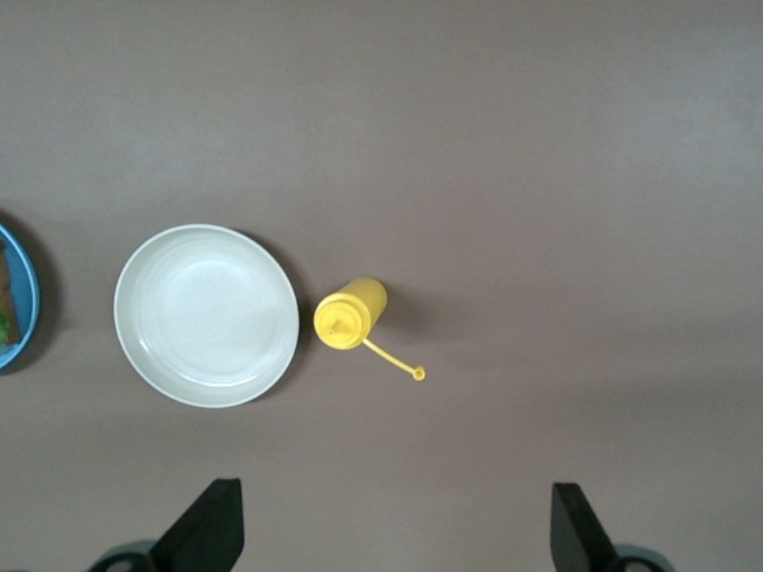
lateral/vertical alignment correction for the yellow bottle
5.7 cm left and 2.0 cm up should do it.
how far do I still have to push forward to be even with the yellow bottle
The yellow bottle is 26.7 cm ahead.
